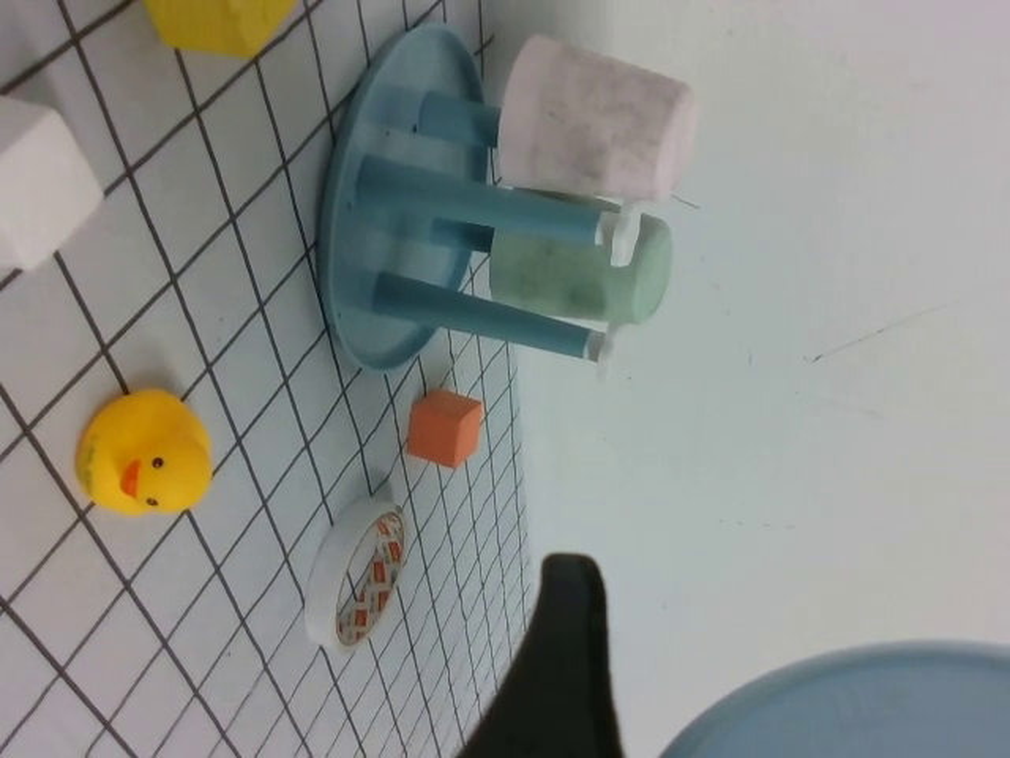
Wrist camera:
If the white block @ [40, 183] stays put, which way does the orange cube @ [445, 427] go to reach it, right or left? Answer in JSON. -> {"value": "left"}
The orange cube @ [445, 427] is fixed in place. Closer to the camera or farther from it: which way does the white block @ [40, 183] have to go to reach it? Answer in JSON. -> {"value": "farther"}
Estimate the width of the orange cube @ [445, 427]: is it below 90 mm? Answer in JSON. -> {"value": true}
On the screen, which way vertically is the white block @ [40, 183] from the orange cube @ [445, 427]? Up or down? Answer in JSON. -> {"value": "up"}
